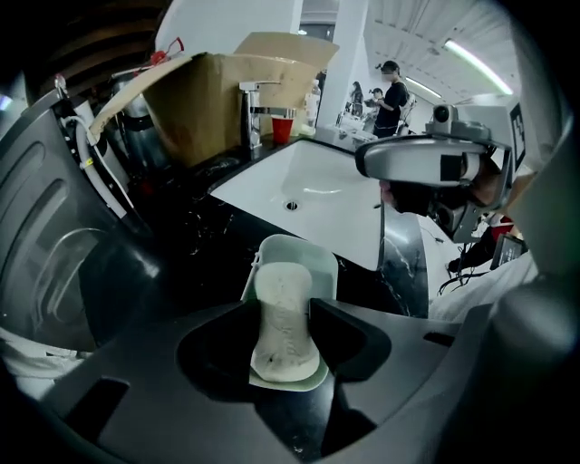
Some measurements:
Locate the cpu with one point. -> I can't tell, because I don't see any cpu.
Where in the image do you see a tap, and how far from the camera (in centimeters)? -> x=249, y=109, 26.2 cm
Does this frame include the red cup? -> yep
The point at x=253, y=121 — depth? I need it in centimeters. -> 29.2 cm
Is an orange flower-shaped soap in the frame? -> nope
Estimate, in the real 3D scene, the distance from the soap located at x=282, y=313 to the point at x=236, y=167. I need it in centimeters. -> 29.5 cm
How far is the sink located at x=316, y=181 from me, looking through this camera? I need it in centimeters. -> 28.7 cm
